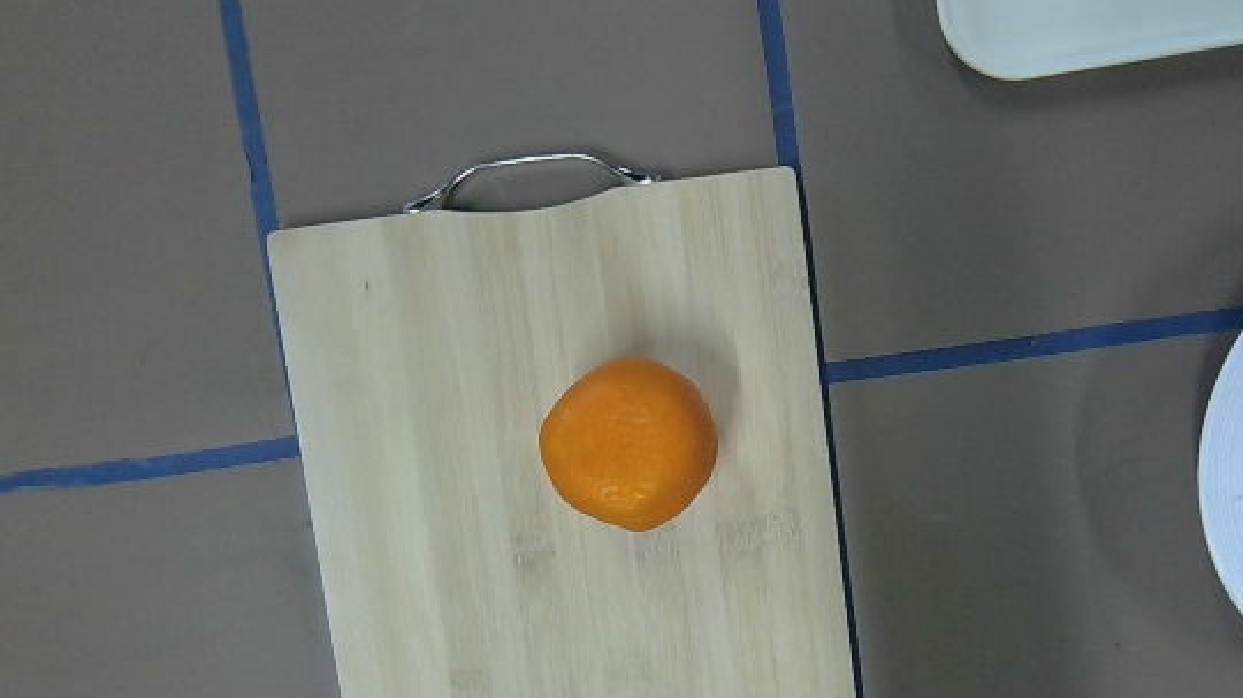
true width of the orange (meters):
0.069
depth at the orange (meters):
0.430
